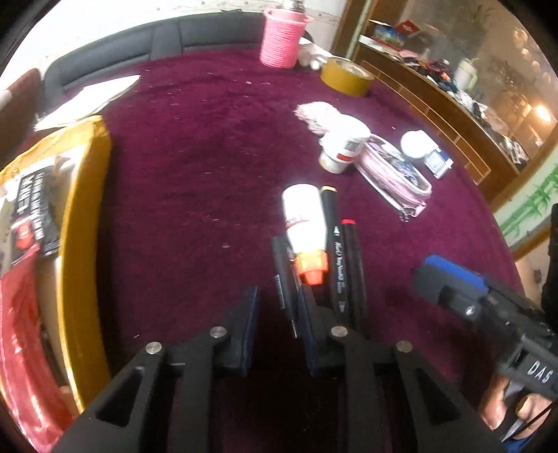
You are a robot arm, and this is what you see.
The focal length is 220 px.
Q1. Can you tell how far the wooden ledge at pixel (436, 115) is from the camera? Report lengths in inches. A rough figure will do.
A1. About 27 inches

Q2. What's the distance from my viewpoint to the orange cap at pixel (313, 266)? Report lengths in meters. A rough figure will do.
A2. About 0.13 meters

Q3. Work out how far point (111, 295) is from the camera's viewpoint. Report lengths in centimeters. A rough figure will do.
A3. About 11 centimeters

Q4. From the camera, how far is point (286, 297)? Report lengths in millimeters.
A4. About 128 millimeters

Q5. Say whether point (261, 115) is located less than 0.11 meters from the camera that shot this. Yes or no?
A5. No

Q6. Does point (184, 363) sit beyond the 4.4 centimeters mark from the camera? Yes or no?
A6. Yes

